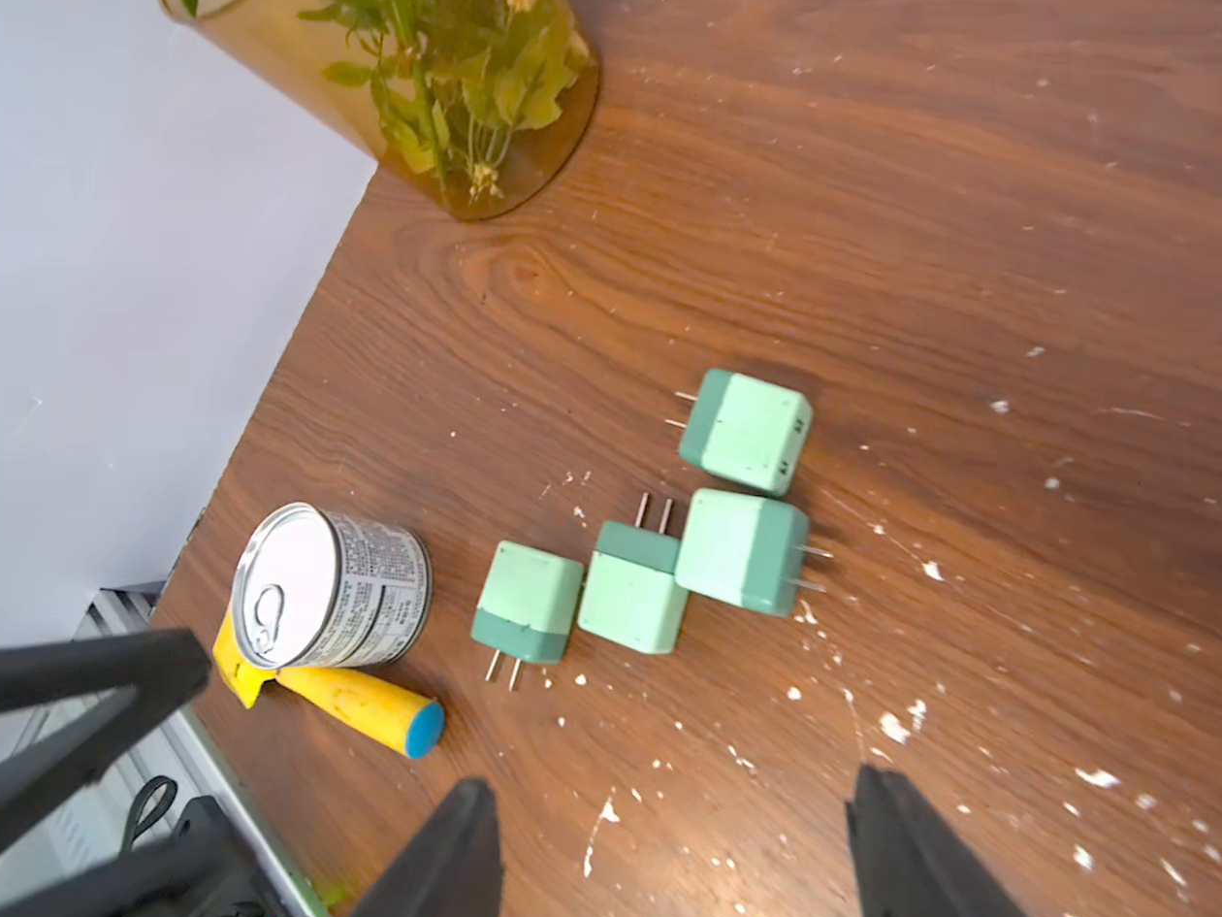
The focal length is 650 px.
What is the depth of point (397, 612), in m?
0.351
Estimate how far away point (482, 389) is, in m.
0.404
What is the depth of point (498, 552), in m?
0.326
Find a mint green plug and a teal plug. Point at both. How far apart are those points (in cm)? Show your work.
Mint green plug: pixel (744, 535), depth ~ 27.2 cm
Teal plug: pixel (530, 592), depth ~ 31.2 cm
Gap across the image ~ 10.1 cm
Depth gap = 31.2 - 27.2 = 4.0 cm
Distance = sqrt(gap across the image**2 + depth gap**2) = sqrt(10.1**2 + 4.0**2) = 10.9 cm
